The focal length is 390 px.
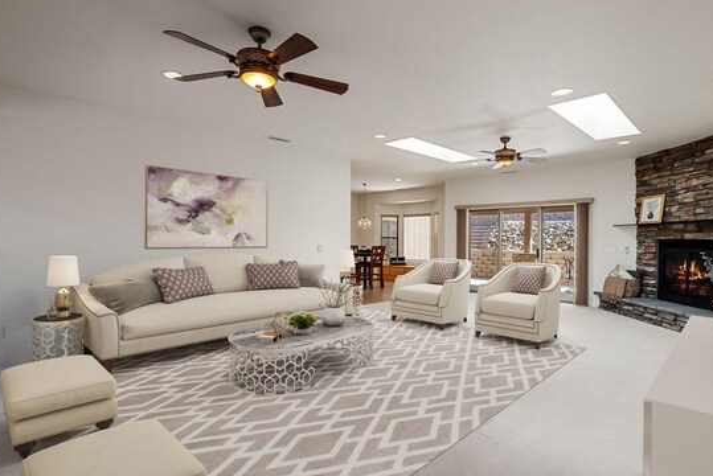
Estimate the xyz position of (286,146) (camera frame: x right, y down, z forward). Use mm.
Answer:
(-1034, -1377, 6021)

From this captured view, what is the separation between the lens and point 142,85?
3.82 m

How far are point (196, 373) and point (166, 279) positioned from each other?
121 centimetres

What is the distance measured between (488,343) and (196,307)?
3.17m

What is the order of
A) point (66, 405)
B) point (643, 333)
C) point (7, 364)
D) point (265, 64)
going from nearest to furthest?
point (66, 405), point (265, 64), point (7, 364), point (643, 333)

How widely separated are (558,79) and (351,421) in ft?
10.6

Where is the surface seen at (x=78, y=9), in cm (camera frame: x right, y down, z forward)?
(-171, -141, 260)

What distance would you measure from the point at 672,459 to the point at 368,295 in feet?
22.9

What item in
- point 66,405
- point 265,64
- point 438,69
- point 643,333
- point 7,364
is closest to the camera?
point 66,405

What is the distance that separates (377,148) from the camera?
6.08m

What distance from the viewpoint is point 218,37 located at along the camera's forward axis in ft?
9.55

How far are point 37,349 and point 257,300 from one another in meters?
1.86

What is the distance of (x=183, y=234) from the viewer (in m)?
5.00

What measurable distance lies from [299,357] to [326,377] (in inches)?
11.9

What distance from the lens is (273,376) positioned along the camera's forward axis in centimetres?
305

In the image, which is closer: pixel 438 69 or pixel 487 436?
pixel 487 436

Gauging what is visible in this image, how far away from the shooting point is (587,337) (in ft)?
15.0

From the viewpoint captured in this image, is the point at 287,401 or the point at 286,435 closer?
the point at 286,435

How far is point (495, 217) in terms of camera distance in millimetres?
8491

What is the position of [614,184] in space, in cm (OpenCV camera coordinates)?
(451, -93, 655)

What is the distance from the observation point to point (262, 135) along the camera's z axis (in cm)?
555

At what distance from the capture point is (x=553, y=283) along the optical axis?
4199mm

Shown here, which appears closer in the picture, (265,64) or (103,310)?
(265,64)
